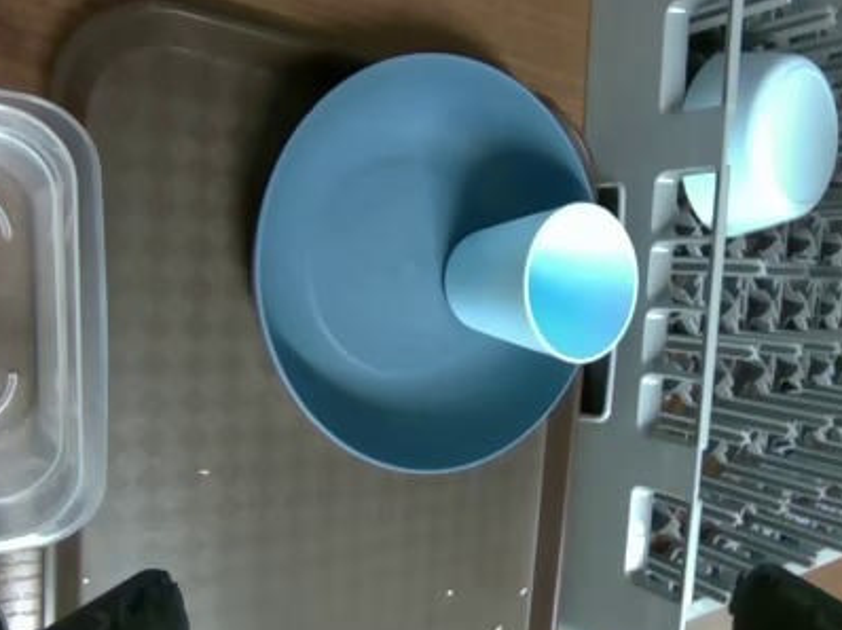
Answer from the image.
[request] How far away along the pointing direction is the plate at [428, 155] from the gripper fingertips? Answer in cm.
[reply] ~31.2 centimetres
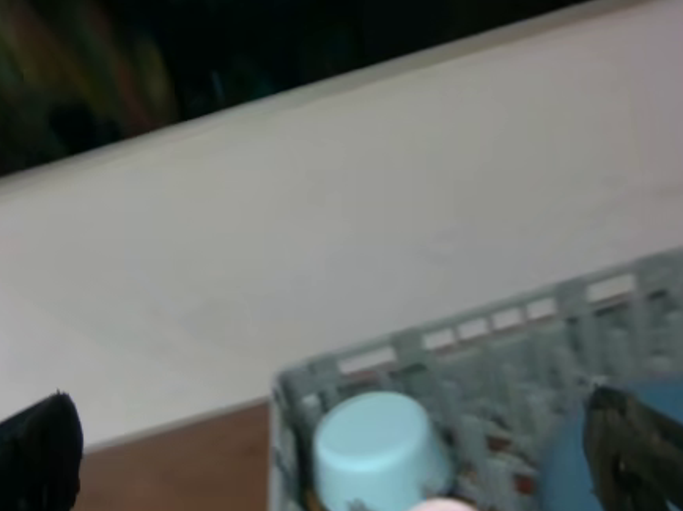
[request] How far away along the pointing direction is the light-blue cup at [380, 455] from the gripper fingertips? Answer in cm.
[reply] ~21.9 centimetres
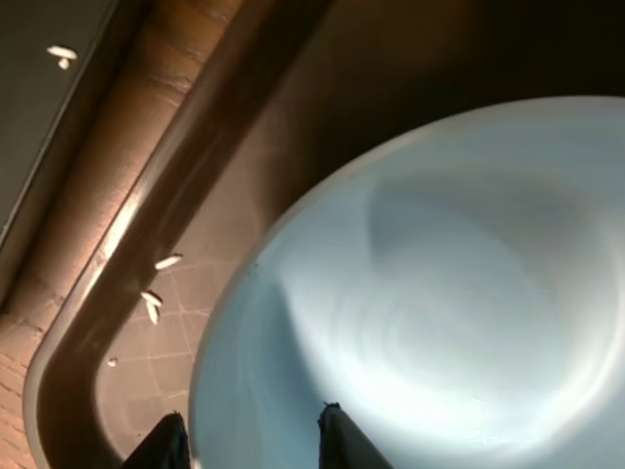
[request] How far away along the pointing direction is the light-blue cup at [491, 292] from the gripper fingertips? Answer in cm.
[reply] ~3.9 centimetres
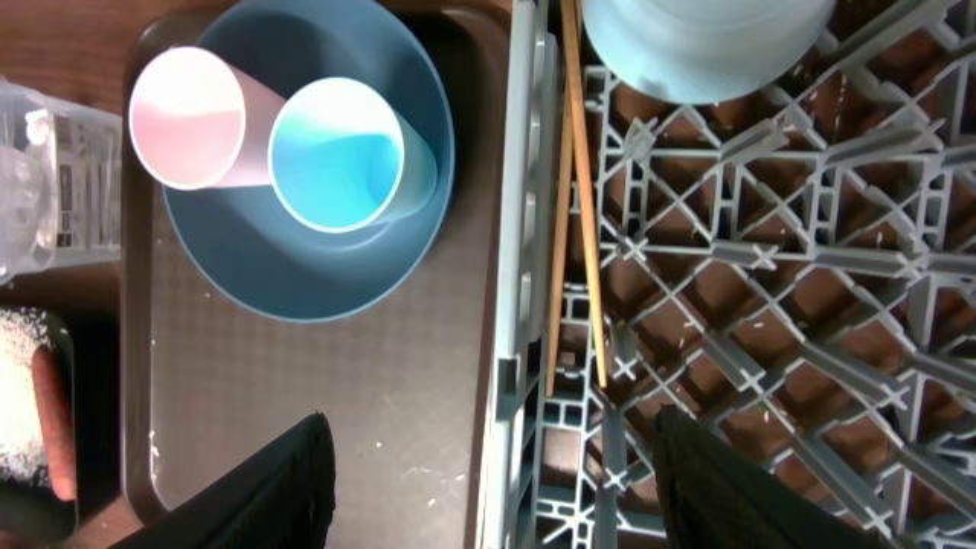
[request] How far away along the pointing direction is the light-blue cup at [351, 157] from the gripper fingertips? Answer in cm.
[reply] ~24.5 centimetres
